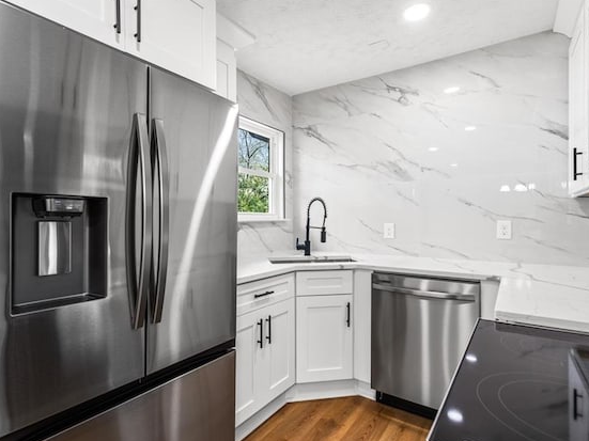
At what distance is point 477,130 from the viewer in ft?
8.53

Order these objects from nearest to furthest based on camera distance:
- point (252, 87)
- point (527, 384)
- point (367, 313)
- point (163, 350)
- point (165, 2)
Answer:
point (527, 384)
point (163, 350)
point (165, 2)
point (367, 313)
point (252, 87)

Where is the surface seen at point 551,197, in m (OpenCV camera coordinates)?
(1.65, -0.15, 2.37)

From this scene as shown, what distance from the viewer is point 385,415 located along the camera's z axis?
229cm

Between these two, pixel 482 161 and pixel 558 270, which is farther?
pixel 482 161

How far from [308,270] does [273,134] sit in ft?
4.66

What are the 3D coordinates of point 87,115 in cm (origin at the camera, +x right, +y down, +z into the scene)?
(-60, -30, 102)

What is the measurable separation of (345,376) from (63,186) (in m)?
2.14

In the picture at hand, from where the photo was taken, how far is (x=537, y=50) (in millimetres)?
2413

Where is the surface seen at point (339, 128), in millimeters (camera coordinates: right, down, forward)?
(393, -808, 3186)

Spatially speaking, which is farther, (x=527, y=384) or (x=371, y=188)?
(x=371, y=188)

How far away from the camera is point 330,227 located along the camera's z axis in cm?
323

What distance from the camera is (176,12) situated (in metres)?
1.56

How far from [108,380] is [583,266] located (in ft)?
8.64

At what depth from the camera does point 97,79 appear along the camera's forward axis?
1.05 metres

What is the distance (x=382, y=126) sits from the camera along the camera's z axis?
2.98 metres

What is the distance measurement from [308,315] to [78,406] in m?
1.57

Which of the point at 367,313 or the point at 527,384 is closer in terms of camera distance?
the point at 527,384

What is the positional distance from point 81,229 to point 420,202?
7.80ft

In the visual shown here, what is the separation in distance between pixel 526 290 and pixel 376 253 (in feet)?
4.83

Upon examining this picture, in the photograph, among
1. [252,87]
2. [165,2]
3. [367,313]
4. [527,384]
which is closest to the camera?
[527,384]

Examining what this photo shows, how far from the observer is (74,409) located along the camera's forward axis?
1019mm

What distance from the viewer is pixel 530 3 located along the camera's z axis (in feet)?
6.81
